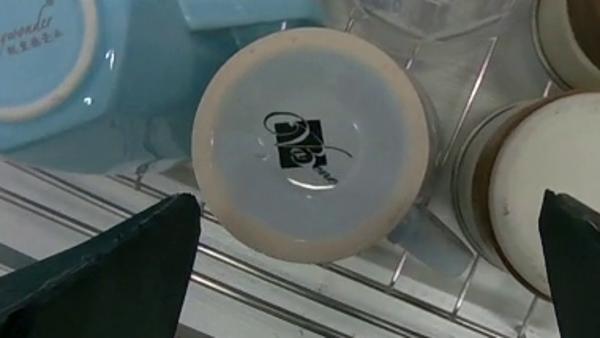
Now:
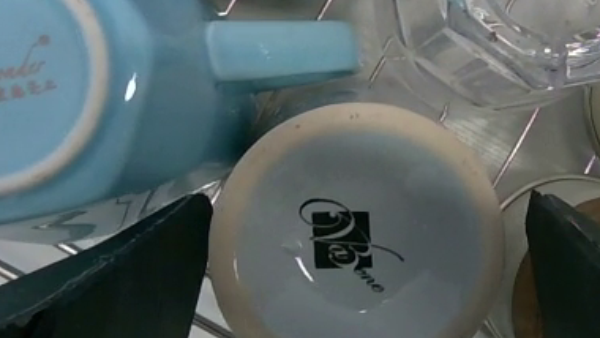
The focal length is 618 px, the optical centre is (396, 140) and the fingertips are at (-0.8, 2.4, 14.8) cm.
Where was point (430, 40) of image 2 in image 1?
out of view
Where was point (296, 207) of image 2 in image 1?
[260, 120]
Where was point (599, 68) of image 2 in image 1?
out of view
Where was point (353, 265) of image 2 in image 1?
[311, 163]
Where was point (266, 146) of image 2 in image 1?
[229, 69]
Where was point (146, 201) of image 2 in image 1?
[145, 131]
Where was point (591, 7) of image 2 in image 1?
out of view
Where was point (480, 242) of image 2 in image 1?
[404, 125]
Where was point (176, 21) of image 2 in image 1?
out of view
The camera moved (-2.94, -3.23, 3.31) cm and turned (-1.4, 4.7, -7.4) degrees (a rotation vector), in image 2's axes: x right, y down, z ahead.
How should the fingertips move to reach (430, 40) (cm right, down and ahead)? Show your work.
Match in image 1: out of view, so can't triangulate
Estimated depth ≈ 16.8 cm
Right of the camera = (x − centre x) × depth / focal length = (430 − 396) × 16.8 / 618 = 0.9 cm
Down from the camera = (y − centre y) × depth / focal length = (40 − 140) × 16.8 / 618 = -2.7 cm
Offset = (right, down, depth) − fingertips = (0.9, -2.7, 16.8) − (-0.8, 2.4, 14.8) = (1.7, -5.1, 2.0) cm
Between the fingers? no
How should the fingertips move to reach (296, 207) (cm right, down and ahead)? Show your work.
Match in image 1: (260, 120)
Lens distortion: small
With the camera's turn undone = (260, 120) rotated by (1.4, -4.7, 7.4) degrees = (210, 83)
Shift in y = 83 − 207 = -124 px
Pixels from centre = 83 − 140 = -57 px
Depth = (focal length × move down − pixels from centre × move ahead) / shift = (618 × (-3.23) − (-57) × 3.31) / (-124) = (-1996.14 − (-188.67)) / (-124) = -1807.47 / (-124) = 14.6 cm
Right of the camera = (x − centre x) × depth / focal length = (296 − 396) × 14.6 / 618 = -2.4 cm
Down from the camera = (y − centre y) × depth / focal length = (207 − 140) × 14.6 / 618 = 1.6 cm
Offset = (right, down, depth) − fingertips = (-2.4, 1.6, 14.6) − (-0.8, 2.4, 14.8) = (-1.6, -0.8, -0.2) cm
Between the fingers? maybe
